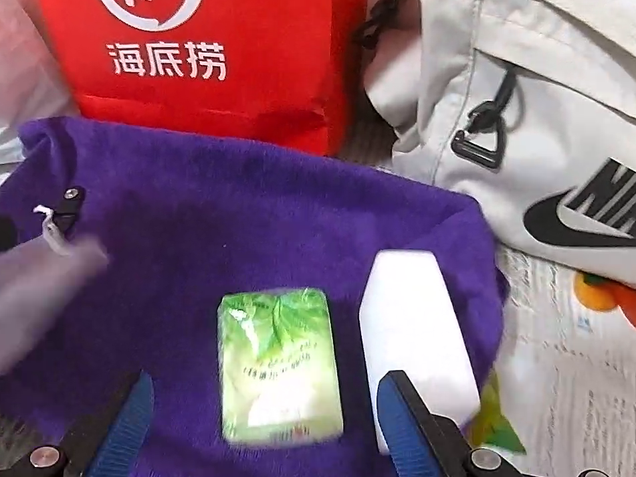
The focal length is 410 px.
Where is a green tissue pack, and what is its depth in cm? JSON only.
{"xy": [277, 347], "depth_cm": 19.4}
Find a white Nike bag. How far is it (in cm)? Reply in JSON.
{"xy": [600, 148], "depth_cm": 17.0}
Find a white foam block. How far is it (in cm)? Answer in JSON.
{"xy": [410, 329], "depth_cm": 15.4}
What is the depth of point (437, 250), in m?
0.222
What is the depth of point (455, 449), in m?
0.077
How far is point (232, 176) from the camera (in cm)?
27.9
